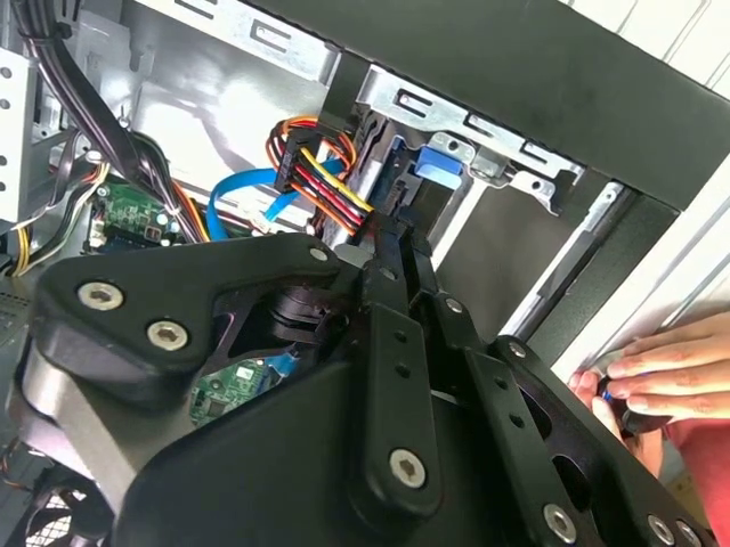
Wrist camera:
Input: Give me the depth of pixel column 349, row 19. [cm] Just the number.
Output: 12.9
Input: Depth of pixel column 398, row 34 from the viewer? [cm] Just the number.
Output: 13.2
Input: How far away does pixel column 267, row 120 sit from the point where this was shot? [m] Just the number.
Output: 0.309
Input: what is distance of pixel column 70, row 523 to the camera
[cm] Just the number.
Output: 33.6
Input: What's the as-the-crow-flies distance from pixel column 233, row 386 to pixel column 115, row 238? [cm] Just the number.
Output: 16.6
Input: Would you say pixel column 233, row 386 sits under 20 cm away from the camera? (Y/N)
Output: N
